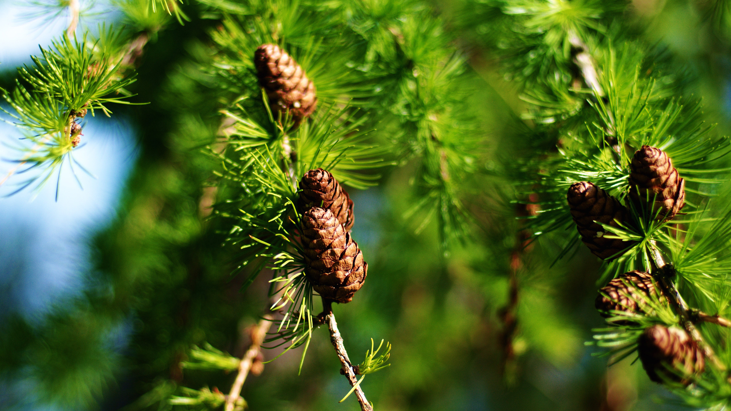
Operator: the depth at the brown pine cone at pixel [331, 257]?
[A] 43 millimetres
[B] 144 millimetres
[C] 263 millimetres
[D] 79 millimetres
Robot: [B] 144 millimetres
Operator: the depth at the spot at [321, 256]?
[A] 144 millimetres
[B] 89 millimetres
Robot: [A] 144 millimetres
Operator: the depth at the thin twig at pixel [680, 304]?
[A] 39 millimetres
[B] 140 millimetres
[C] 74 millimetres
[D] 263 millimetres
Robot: [B] 140 millimetres
